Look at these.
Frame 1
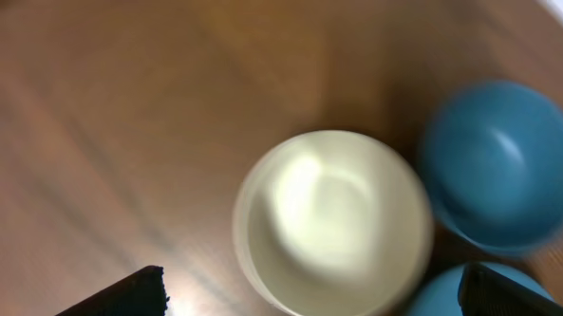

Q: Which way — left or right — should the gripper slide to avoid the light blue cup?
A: left
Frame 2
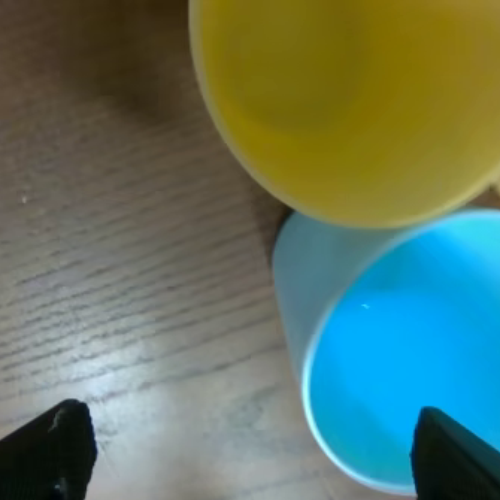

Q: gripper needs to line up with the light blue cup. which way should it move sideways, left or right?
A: right
